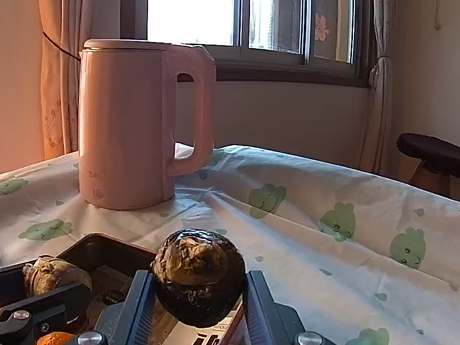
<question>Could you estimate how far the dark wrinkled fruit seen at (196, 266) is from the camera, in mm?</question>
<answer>approximately 111 mm</answer>
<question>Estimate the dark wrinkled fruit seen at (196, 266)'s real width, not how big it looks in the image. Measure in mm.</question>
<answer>approximately 35 mm</answer>
